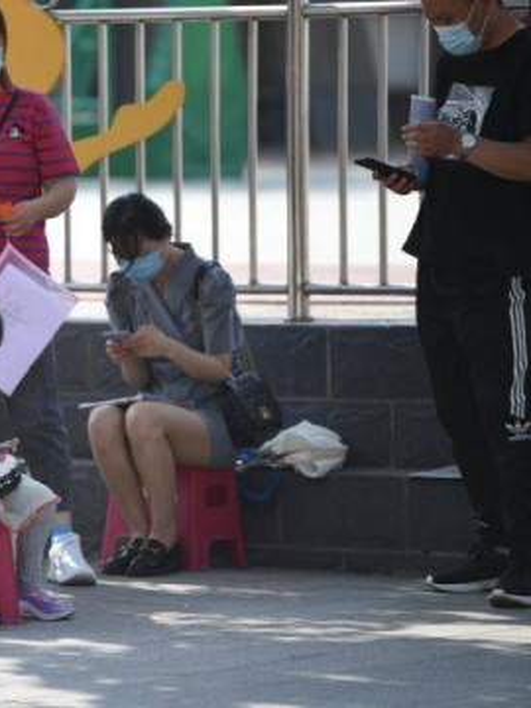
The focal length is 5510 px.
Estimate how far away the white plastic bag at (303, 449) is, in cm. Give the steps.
Edges: (273, 436), (344, 462)
Real span ≈ 27.3 cm
Span in the image = √((344 - 273)² + (462 - 436)²) = 76 px
Distance = focal length · real span / span in the image = 5510 · 27.3 / 76 = 1979.2 cm
